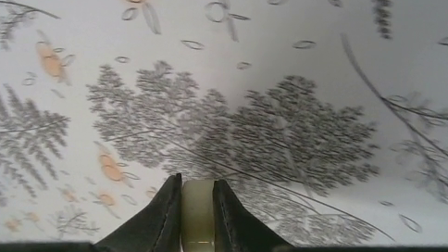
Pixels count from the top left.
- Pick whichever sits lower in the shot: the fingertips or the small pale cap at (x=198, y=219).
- the small pale cap at (x=198, y=219)
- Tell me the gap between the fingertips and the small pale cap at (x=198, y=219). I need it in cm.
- roughly 2.1 centimetres
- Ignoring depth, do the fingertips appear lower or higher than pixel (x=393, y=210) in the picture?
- higher
